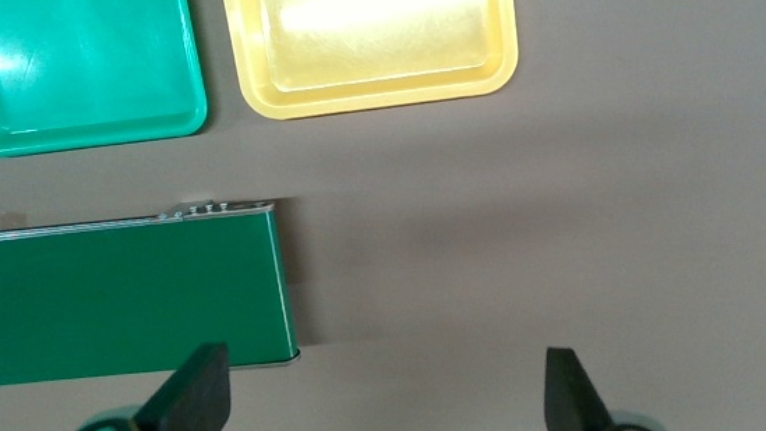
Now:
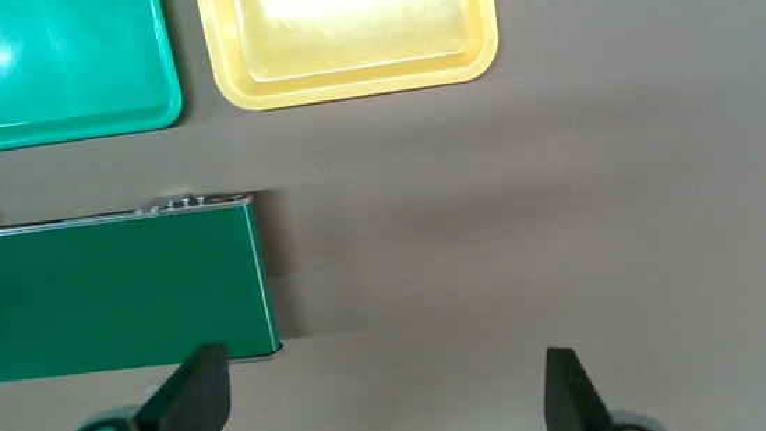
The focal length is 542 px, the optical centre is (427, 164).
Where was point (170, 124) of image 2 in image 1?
[195, 132]
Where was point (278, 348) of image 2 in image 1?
[295, 354]
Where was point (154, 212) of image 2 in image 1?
[177, 217]
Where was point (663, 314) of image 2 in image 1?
[676, 327]
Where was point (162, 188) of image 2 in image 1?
[185, 195]
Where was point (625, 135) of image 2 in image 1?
[641, 150]
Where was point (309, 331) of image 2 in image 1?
[325, 338]
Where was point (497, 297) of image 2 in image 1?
[511, 308]
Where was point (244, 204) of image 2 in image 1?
[267, 211]
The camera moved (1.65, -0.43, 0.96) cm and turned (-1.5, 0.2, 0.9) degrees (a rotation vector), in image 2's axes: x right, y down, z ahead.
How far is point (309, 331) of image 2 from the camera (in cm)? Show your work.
Same point in image 1: (325, 338)
Lens distortion: small
Corrected for the turn = (325, 338) rotated by (1.5, -0.2, -0.9) degrees = (326, 324)
Shift in x = 326 − 309 = 17 px
Pixels from centre = 326 − 427 = -101 px
Depth = (focal length × move right − pixels from centre × move ahead) / shift = (542 × 1.65 − (-101) × 0.96) / 17 = (894.3 − (-96.96)) / 17 = 991.26 / 17 = 58.3 cm
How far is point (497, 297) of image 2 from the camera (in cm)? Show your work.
Same point in image 1: (511, 308)
Lens distortion: small
Corrected for the turn = (511, 308) rotated by (1.5, -0.2, -0.9) degrees = (511, 292)
Shift in x = 511 − 497 = 14 px
Pixels from centre = 511 − 427 = 84 px
Depth = (focal length × move right − pixels from centre × move ahead) / shift = (542 × 1.65 − 84 × 0.96) / 14 = (894.3 − 80.64) / 14 = 813.66 / 14 = 58.1 cm
